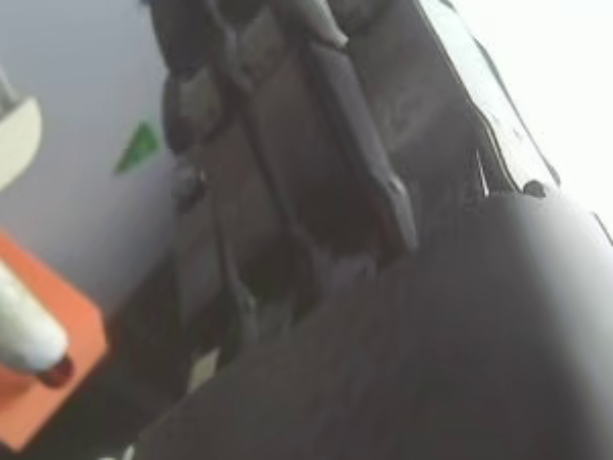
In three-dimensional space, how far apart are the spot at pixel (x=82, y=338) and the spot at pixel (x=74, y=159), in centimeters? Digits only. 13.8
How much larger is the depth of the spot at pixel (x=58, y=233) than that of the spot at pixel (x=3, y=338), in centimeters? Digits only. 19.4
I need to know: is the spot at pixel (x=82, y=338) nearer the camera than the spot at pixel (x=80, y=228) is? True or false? true
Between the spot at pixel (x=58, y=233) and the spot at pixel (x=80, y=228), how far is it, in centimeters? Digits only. 3.6
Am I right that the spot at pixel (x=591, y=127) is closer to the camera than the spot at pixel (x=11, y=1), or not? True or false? false
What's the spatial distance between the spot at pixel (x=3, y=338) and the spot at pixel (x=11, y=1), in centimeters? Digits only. 18.4
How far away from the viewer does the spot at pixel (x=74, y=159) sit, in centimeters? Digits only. 50.8
